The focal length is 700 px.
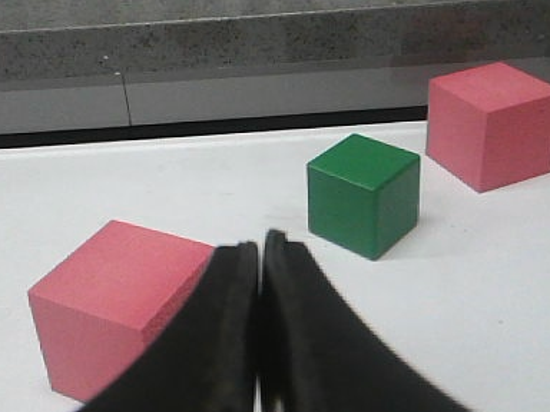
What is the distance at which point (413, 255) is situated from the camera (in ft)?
1.334

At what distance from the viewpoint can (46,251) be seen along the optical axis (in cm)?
42.7

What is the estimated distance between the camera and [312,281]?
107 mm

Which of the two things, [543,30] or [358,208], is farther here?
[543,30]

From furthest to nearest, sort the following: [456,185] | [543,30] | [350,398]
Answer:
[543,30]
[456,185]
[350,398]

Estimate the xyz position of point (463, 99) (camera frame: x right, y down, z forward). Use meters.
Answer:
(0.119, -0.067, 0.442)

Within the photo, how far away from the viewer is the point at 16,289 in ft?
1.309

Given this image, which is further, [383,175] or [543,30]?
[543,30]

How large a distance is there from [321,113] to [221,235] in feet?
0.512

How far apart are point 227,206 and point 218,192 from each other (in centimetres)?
1.9

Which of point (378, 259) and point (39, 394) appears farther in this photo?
point (378, 259)

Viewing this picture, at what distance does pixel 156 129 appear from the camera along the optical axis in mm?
544

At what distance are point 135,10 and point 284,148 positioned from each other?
152 millimetres

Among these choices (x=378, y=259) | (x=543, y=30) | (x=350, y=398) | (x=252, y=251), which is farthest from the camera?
(x=543, y=30)

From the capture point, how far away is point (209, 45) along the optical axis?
19.59 inches

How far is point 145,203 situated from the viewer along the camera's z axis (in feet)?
1.528

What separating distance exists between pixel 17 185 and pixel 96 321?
23.8 cm

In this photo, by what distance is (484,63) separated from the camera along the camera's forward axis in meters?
0.519

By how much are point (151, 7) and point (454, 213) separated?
0.875 feet

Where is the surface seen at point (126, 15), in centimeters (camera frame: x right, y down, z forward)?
(-11.0, -14.1, 50.5)

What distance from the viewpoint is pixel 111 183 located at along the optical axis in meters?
0.491

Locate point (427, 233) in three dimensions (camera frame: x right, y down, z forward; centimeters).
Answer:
(9.0, 1.6, 42.3)

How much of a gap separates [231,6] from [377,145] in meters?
0.173
